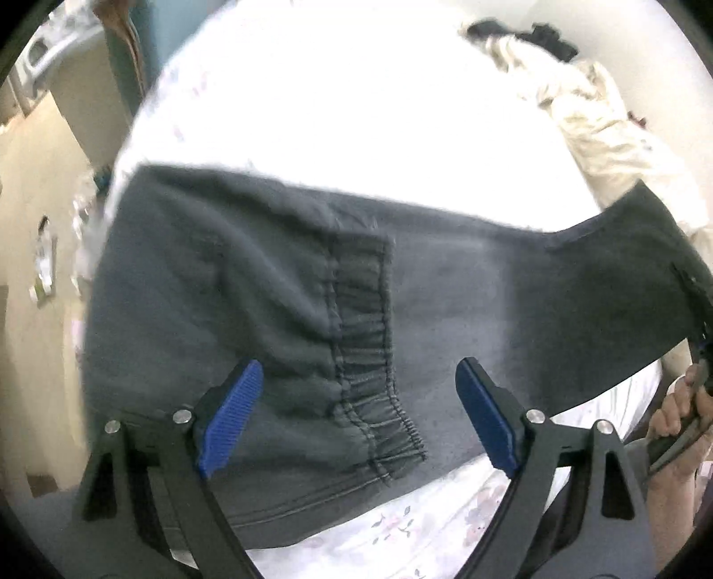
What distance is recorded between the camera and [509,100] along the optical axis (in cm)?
51.1

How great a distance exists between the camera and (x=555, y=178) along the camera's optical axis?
44.2 cm

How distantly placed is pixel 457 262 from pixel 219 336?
9.36 inches

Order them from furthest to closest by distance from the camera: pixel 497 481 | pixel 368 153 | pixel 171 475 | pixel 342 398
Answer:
pixel 368 153
pixel 497 481
pixel 342 398
pixel 171 475

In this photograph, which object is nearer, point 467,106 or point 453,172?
point 453,172

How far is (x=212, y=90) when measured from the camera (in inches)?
10.39

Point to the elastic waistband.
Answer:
(361, 311)

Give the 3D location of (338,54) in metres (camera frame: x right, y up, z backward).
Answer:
(-0.034, 0.415, -0.361)

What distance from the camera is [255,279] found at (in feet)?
0.597

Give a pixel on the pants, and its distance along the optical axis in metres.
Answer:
[277,311], 0.184 metres

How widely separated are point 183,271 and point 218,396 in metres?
0.135

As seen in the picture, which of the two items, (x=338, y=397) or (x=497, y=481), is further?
(x=497, y=481)

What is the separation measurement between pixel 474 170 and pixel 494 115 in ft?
0.748

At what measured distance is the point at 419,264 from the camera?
257 mm

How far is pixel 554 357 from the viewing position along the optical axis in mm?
288

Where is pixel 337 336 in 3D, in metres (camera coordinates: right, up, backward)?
(-0.015, -0.037, -0.199)

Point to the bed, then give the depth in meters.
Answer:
(356, 134), 0.314 meters

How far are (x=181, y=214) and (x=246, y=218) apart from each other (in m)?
0.053

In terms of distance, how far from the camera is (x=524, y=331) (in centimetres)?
28.8

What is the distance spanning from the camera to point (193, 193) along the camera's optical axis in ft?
0.577
